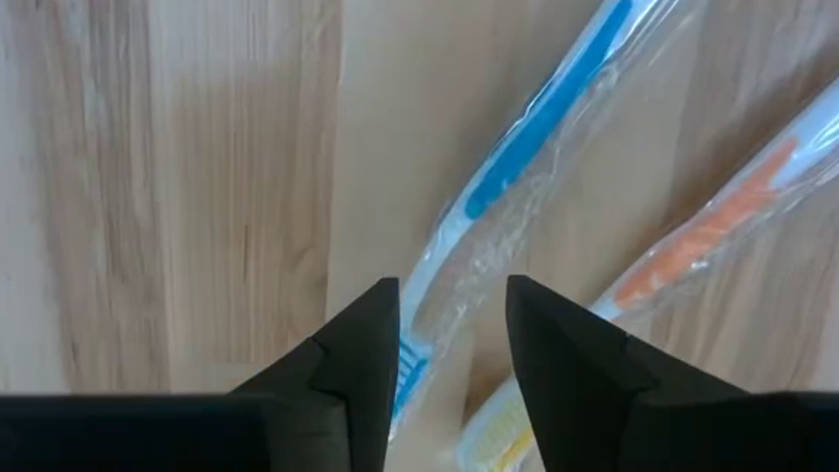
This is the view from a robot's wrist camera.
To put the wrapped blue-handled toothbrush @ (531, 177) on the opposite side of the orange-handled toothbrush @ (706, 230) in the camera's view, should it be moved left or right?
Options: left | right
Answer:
right
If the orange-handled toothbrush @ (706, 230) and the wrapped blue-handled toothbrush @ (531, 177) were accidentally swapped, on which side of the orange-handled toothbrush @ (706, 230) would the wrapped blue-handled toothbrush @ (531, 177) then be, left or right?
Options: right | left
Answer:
right
